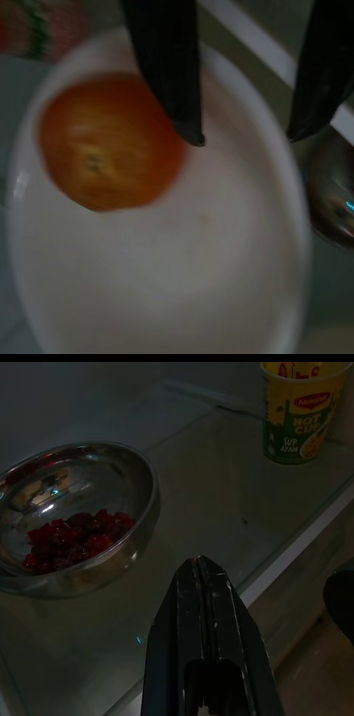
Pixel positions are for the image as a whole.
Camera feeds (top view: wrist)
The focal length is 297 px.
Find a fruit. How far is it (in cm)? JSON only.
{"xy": [108, 149], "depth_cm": 12.1}
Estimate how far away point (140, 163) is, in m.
0.124
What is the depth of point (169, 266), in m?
0.175
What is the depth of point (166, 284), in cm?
17.5
